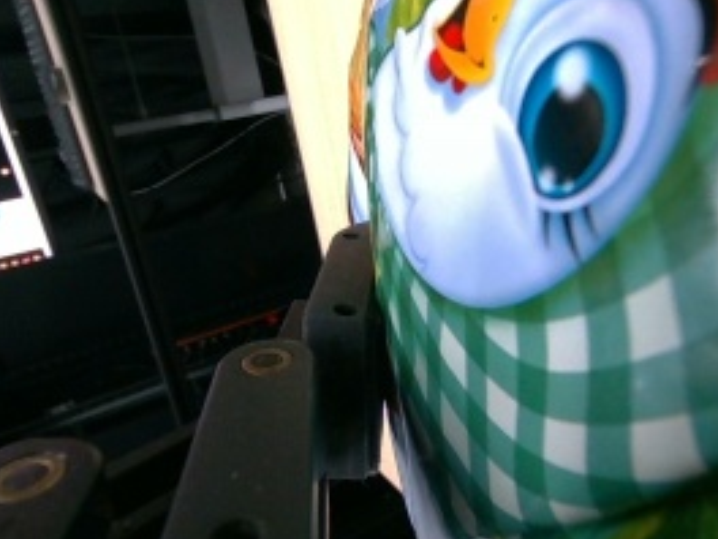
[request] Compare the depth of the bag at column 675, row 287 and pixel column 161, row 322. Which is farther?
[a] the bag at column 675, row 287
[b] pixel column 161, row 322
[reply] b
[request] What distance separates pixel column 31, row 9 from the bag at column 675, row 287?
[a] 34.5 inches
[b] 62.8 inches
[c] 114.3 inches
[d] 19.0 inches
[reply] b
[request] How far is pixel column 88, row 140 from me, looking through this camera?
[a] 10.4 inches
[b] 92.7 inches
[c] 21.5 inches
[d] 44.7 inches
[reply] d
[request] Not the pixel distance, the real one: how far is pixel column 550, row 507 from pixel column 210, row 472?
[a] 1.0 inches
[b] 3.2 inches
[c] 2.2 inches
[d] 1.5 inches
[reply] d
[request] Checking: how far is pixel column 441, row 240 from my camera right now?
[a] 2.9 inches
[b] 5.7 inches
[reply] a
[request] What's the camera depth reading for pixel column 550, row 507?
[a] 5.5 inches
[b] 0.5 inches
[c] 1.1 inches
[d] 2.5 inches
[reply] d
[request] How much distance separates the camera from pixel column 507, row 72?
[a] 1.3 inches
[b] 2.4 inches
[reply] b
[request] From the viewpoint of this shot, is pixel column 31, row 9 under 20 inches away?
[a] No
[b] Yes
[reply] a
